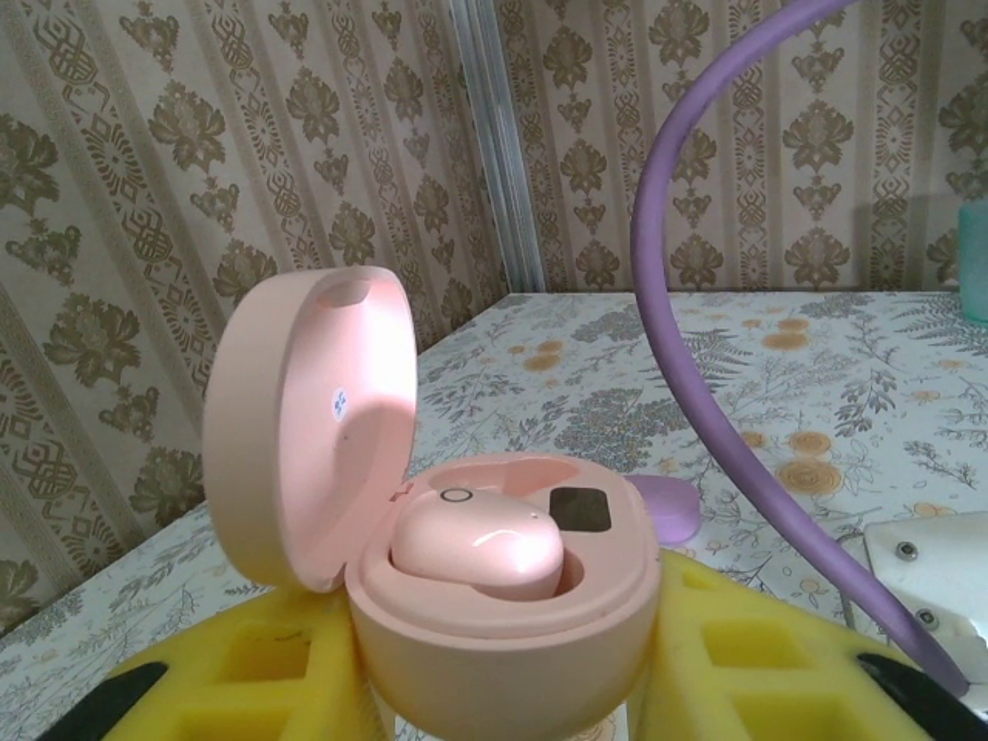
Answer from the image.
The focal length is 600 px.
From the camera's view, to reach the pink charging case at <314, 382>, which way must the pink earbud travel horizontally? Answer in JSON. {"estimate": "left"}
If the pink earbud at <488, 541> had to go to where the small white sticker at <341, 394> is, what would the move be in the camera's left/right, up/down and forward/back directions? Answer in cm. Use signs: + is right and up and forward. Answer in JSON. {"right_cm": -2.3, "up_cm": 1.6, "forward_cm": 2.2}
The pink earbud doesn't move. Which direction in the frame, up or down, does the pink charging case at <314, 382> have to travel to reach it? Answer in JSON. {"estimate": "down"}
